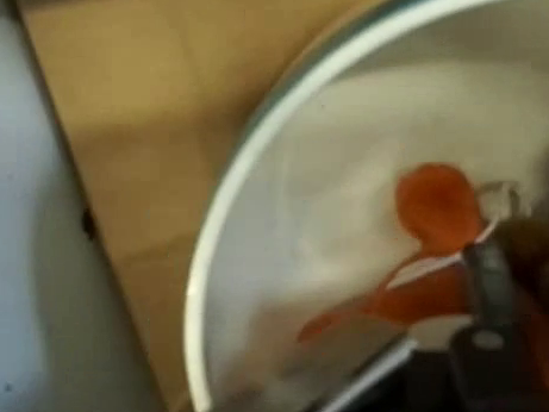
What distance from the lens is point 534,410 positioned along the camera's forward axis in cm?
9.9

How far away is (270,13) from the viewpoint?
0.188 meters

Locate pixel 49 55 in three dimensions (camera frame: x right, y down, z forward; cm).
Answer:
(-4.7, -3.2, 19.6)

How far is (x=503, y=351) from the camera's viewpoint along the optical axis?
117mm

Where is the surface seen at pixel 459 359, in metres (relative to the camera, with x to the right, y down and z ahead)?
(0.025, 0.021, 0.117)

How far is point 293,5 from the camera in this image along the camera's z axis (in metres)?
0.187

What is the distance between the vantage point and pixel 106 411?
0.659ft

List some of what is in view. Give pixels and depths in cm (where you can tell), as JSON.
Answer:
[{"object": "orange toy", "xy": [436, 206]}, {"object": "white bowl", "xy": [417, 103], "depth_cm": 17.6}]

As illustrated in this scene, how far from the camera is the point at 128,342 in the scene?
219 millimetres

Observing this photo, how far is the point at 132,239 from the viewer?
0.212 m

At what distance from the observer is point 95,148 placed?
20.3 cm

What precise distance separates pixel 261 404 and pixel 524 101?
93 millimetres

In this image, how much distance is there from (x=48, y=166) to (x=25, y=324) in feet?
0.124

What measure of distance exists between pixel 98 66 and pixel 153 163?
0.080ft

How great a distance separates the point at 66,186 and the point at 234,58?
1.85 inches
